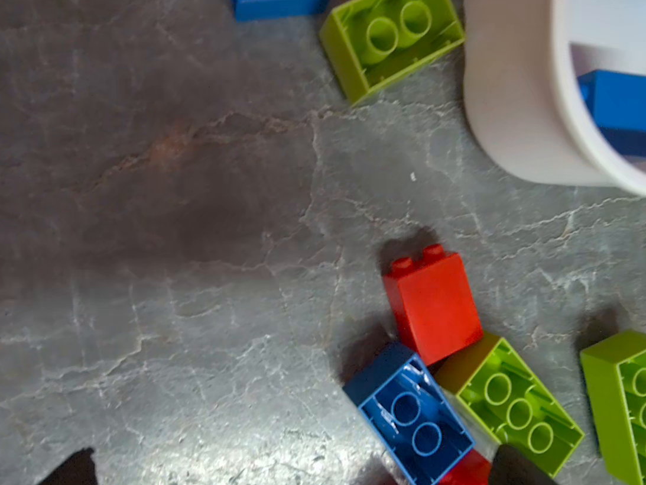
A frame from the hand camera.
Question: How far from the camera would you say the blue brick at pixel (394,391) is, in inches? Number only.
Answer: 6.6

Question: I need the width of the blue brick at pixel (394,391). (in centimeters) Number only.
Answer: 3.2

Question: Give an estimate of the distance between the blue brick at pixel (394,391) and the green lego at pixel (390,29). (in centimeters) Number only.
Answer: 13.7

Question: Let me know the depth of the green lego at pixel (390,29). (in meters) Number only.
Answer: 0.159

